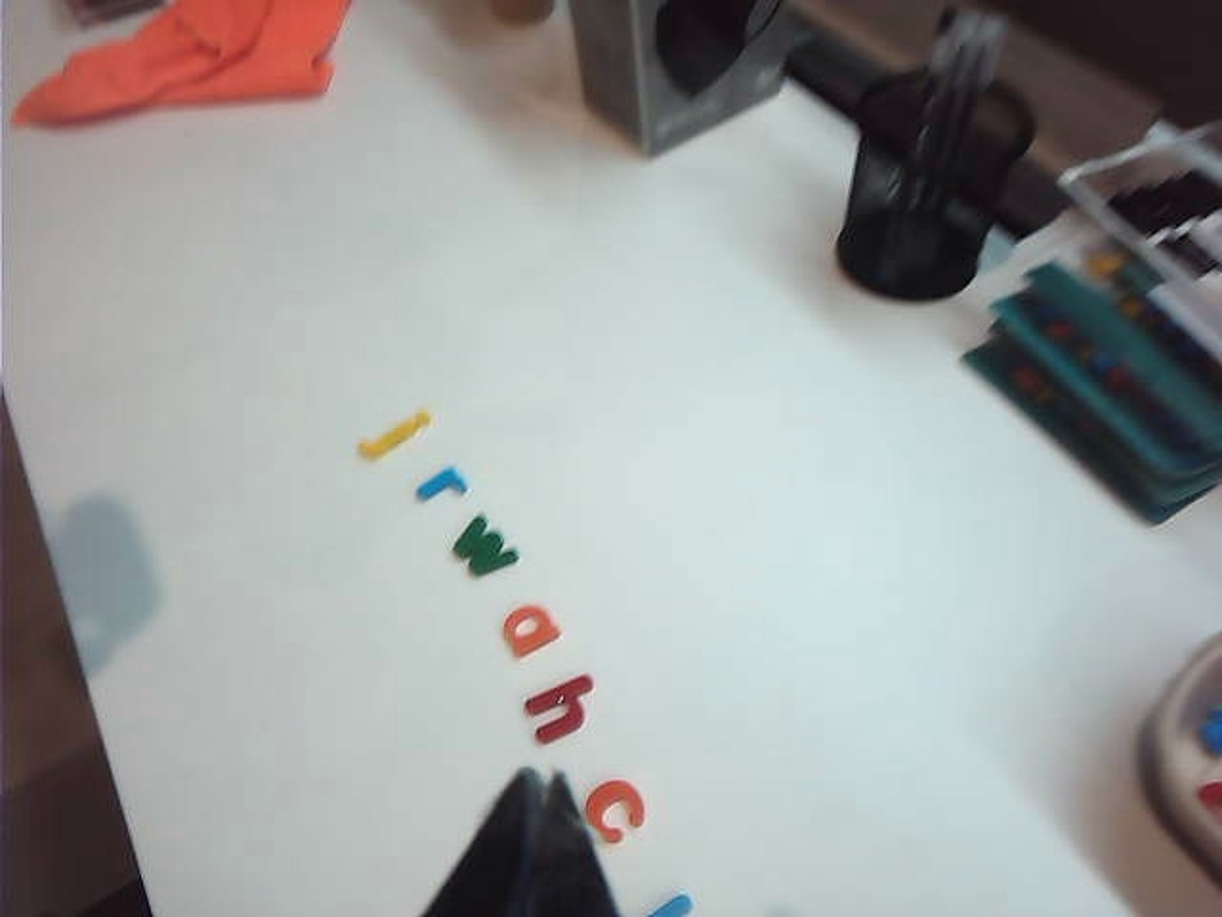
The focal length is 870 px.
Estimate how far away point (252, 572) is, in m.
0.443
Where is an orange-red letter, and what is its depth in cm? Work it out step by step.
Location: (524, 640)
Edges: (506, 641), (548, 617)
Size in pixels = √((548 − 506)² + (641 − 617)²) = 48 px
Real size ≈ 2.2 cm
Distance from the camera = focal length × real size / size in pixels = 870 × 2.2 / 48 = 39.9 cm
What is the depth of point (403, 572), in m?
0.436
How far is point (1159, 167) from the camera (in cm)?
44.2
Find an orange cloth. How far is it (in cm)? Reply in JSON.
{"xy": [205, 48], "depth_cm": 71.1}
